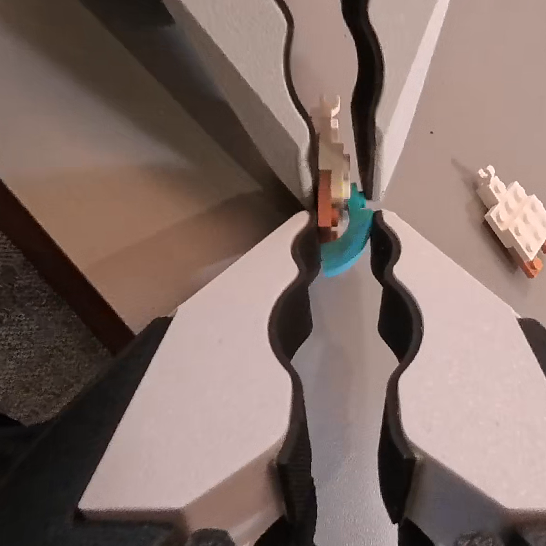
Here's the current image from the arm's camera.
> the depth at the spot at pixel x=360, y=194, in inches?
That's 5.5 in.
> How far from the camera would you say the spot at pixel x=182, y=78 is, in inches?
Looks like 5.8 in.
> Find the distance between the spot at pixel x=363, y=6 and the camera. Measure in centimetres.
The depth is 10.9 cm.
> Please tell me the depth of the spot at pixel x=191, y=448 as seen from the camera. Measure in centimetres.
7.5 cm, roughly.
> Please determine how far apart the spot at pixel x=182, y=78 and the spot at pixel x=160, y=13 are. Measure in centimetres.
It comes to 1.9 cm.
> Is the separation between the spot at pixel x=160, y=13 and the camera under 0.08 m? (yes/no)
no
